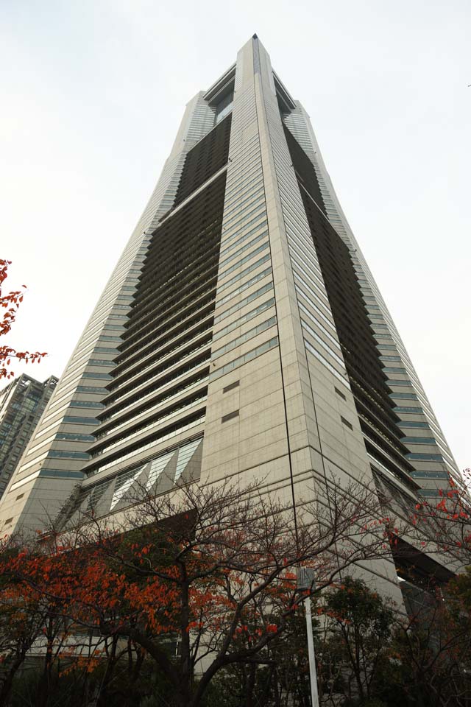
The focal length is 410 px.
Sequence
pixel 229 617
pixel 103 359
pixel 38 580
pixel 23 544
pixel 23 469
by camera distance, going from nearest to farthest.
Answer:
pixel 229 617
pixel 38 580
pixel 23 544
pixel 23 469
pixel 103 359

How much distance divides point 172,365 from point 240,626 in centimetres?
3656

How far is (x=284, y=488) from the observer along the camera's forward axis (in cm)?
2625

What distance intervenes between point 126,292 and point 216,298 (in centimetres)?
2797

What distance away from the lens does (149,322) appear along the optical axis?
193ft

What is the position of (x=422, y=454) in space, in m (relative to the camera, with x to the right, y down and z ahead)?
(24.53, 13.21, 54.09)

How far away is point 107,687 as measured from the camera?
15602 millimetres

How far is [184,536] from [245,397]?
21272mm

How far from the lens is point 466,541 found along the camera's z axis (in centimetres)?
1292

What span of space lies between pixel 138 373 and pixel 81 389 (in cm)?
846

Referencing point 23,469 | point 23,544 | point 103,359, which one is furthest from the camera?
point 103,359

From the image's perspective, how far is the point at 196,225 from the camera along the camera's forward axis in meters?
68.6

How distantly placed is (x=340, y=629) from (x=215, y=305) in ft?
112

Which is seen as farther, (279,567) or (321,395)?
(321,395)

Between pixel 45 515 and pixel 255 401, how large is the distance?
2712cm

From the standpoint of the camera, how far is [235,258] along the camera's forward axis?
162ft

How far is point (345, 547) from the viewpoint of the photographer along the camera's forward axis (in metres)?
24.8

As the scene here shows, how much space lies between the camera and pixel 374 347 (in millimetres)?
62906

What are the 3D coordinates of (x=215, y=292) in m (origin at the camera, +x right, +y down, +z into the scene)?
(-2.49, -7.57, 50.66)

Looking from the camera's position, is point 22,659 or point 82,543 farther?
point 82,543

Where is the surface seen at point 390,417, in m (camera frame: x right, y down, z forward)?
(20.82, 8.65, 55.28)

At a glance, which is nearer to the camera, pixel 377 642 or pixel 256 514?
pixel 377 642

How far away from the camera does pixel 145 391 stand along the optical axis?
51.2 meters
